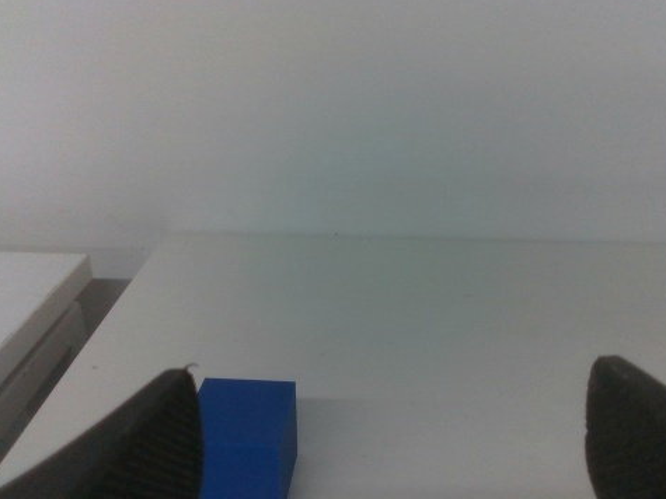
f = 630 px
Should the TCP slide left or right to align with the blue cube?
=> left
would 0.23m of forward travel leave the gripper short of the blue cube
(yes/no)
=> no
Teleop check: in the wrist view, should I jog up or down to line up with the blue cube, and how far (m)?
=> down: 0.123m
